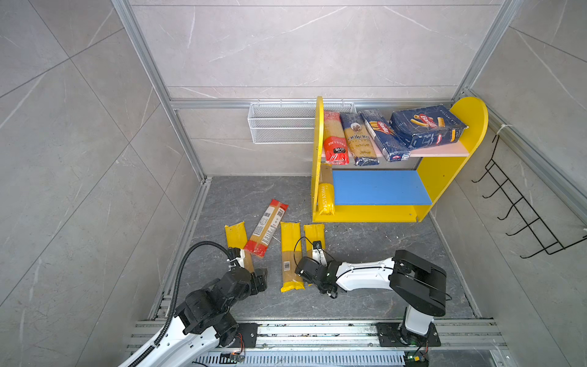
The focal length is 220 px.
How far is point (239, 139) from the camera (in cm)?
108.7
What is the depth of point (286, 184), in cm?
119.9
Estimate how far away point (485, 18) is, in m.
0.732
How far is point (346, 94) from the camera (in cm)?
91.7
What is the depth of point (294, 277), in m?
0.846
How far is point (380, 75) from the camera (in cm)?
86.1
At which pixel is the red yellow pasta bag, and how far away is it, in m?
(335, 145), 0.700 m
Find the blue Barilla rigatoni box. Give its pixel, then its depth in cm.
(415, 127), 72.5 cm
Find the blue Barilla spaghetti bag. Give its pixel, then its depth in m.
(394, 149), 0.687 m
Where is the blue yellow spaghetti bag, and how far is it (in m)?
(363, 153), 0.692 m
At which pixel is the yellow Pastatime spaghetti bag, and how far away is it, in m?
(326, 187), 0.935 m
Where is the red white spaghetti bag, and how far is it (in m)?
(268, 222), 1.005 m
